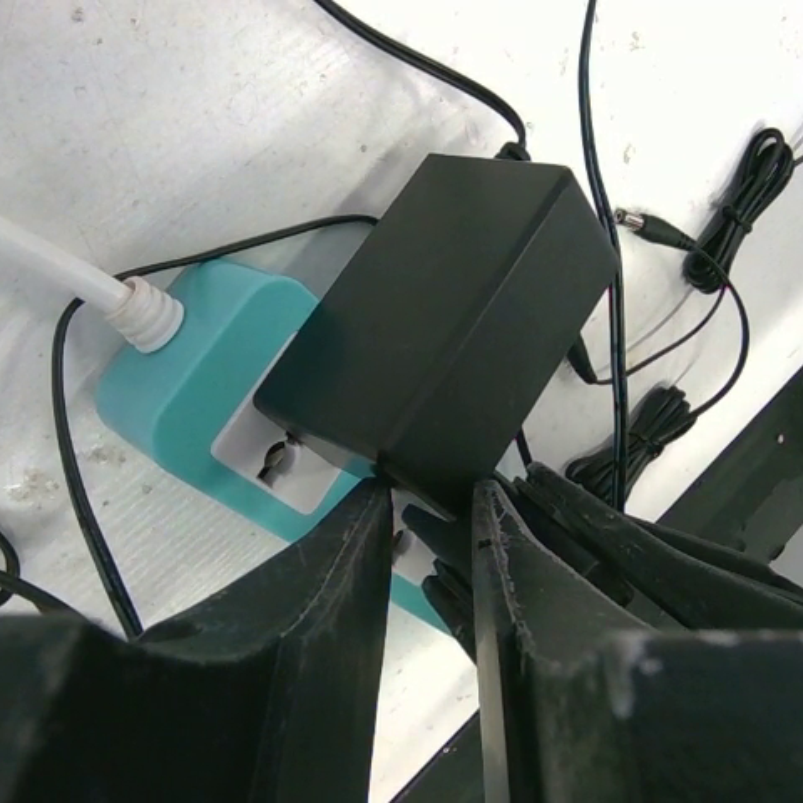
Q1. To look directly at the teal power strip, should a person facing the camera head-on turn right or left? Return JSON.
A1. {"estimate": "right"}

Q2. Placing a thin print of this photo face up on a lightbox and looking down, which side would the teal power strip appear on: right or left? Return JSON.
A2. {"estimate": "left"}

